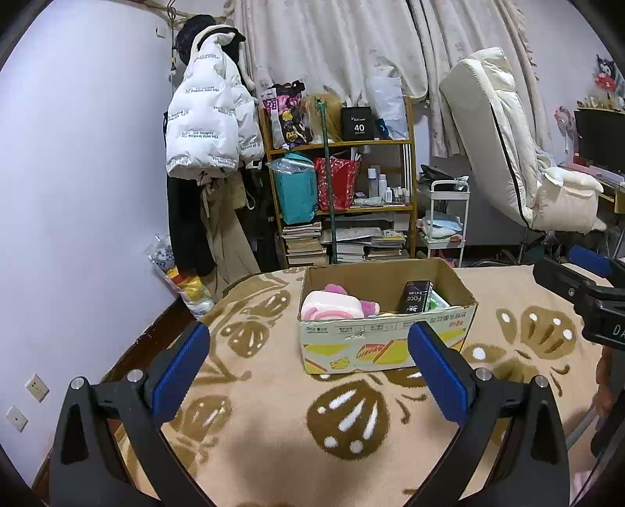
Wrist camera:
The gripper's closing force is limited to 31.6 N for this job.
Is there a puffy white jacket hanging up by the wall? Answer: Yes, a puffy white jacket is hanging near the wall on the left.
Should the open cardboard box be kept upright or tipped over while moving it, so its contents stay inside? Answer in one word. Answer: Upright
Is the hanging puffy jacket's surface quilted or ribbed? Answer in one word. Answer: Quilted
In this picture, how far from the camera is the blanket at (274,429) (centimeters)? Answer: 25.1 centimeters.
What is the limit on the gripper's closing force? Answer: The closing force is limited to 31.6 N.
